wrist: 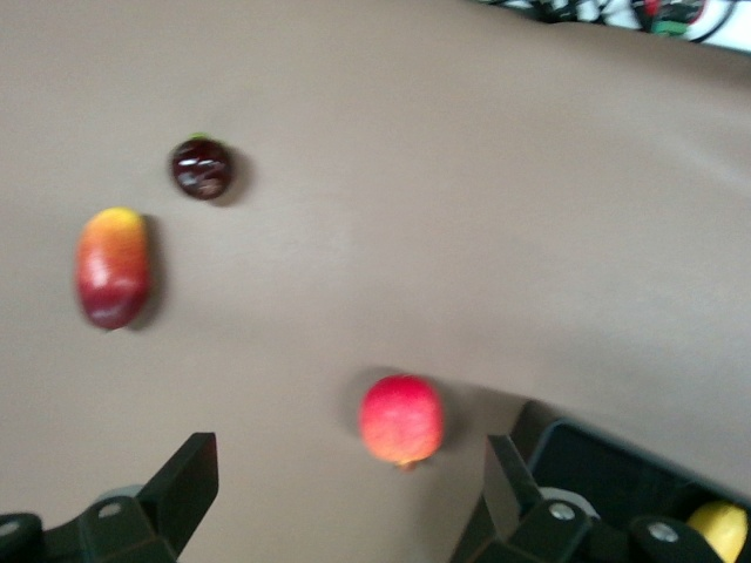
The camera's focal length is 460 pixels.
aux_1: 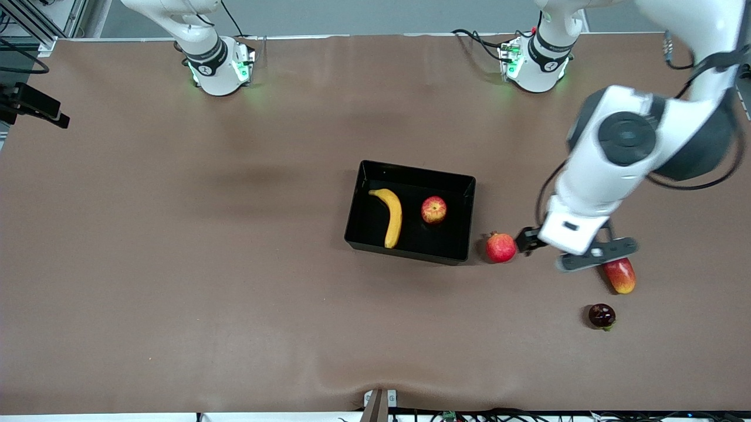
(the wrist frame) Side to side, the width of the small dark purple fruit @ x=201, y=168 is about 5.8 centimetres.
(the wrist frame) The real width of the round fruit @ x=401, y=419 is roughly 7.8 centimetres.
